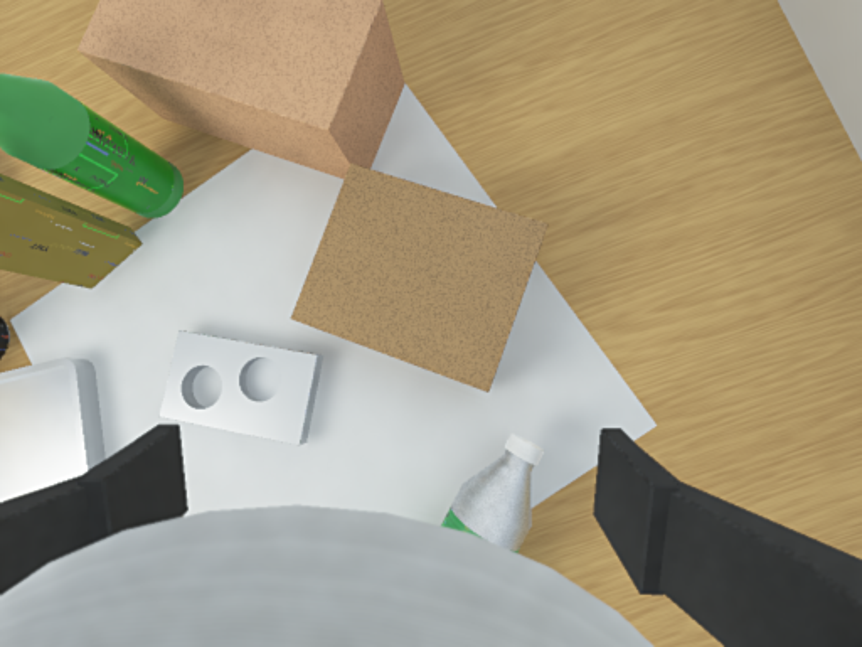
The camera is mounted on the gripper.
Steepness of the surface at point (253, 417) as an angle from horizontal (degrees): 0
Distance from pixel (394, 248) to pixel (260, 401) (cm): 19.5
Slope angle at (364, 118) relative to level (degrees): 90
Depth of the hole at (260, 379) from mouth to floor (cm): 1.2
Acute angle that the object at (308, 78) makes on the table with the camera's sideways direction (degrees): 21
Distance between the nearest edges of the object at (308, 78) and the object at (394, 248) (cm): 0.5
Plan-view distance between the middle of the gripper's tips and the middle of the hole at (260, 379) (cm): 18.6
